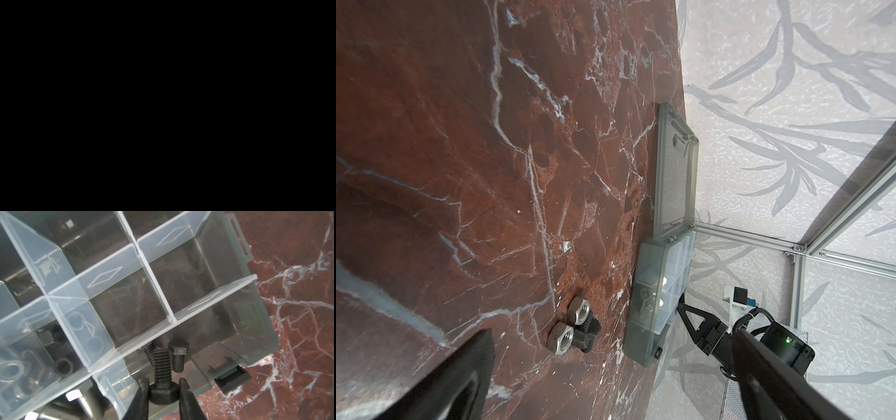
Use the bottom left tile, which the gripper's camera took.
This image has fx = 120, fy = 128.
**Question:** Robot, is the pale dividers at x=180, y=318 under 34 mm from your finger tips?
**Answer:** No.

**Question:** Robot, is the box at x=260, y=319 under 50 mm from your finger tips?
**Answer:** No.

